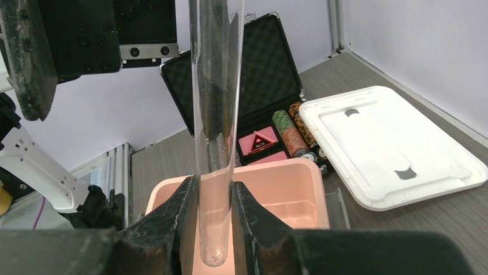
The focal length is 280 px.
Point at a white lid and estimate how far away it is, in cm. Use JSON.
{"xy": [401, 163], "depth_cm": 48.4}
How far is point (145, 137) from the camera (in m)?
0.902
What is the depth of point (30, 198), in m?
0.899
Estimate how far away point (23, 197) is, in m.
0.916
